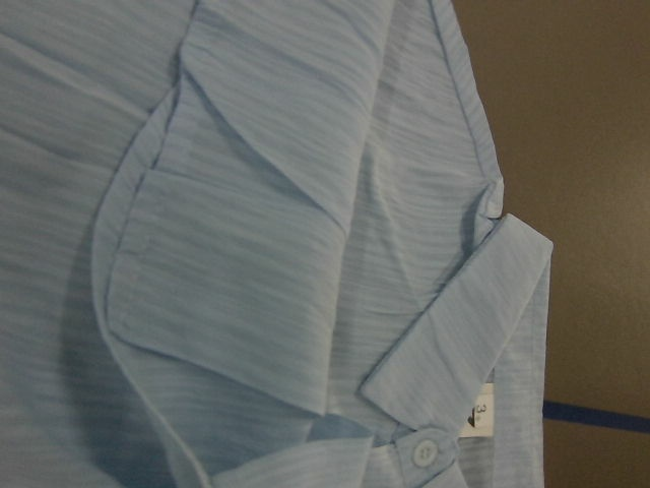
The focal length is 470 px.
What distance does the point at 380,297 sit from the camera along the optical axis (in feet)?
0.652

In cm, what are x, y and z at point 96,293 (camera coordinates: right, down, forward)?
(-7.0, 1.6, 14.4)

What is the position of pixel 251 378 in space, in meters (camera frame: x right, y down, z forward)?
(-0.026, 0.047, 0.163)

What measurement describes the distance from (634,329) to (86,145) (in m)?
0.329

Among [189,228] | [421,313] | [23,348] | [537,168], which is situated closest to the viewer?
[23,348]

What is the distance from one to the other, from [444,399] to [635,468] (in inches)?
7.05

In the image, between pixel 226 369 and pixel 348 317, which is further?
pixel 348 317

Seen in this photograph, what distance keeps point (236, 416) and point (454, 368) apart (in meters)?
0.107

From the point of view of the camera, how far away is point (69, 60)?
0.487ft

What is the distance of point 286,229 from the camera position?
0.176 metres

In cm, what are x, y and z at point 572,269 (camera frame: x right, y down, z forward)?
(14.4, 1.6, 27.5)

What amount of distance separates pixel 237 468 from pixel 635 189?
0.306 meters

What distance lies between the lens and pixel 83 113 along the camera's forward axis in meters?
0.148

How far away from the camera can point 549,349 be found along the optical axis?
261 mm

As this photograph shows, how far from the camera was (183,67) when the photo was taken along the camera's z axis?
0.167 m

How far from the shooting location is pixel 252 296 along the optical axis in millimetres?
166

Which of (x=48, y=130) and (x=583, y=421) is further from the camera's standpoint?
(x=583, y=421)

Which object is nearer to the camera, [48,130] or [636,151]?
[48,130]

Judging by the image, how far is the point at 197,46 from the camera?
170 millimetres

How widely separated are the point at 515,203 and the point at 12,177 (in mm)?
227

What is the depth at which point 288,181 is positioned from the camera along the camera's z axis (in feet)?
0.592

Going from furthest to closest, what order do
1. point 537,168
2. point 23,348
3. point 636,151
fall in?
point 636,151 > point 537,168 > point 23,348
